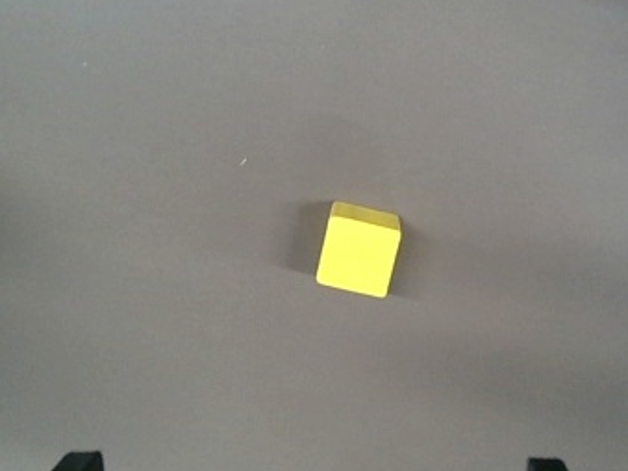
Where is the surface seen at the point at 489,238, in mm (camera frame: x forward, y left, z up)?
(527, -131, -2)

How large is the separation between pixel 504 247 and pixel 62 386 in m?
0.365

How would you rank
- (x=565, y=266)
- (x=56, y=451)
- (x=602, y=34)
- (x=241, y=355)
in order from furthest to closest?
(x=56, y=451), (x=241, y=355), (x=565, y=266), (x=602, y=34)

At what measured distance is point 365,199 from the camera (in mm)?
527

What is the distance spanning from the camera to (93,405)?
592mm

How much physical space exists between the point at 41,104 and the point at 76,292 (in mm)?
143

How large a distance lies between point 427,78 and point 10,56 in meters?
0.296

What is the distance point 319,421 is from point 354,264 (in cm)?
16.0

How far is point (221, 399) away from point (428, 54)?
0.311m

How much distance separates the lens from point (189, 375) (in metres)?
0.577

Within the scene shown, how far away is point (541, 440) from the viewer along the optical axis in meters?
0.569

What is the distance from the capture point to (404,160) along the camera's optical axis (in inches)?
20.33

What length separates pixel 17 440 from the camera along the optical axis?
1.989ft

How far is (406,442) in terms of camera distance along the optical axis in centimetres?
57.8

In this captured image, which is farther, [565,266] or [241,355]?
[241,355]

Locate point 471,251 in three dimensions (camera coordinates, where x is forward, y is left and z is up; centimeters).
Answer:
(53.1, -11.8, -1.2)

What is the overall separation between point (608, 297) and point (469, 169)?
147 mm

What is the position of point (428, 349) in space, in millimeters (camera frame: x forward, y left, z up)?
(555, -90, -88)

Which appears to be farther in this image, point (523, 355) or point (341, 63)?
point (523, 355)

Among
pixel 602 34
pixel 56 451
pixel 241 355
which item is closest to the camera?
pixel 602 34

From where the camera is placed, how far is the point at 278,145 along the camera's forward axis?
0.521m

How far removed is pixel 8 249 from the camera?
0.561 metres

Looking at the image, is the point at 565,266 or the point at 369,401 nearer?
the point at 565,266
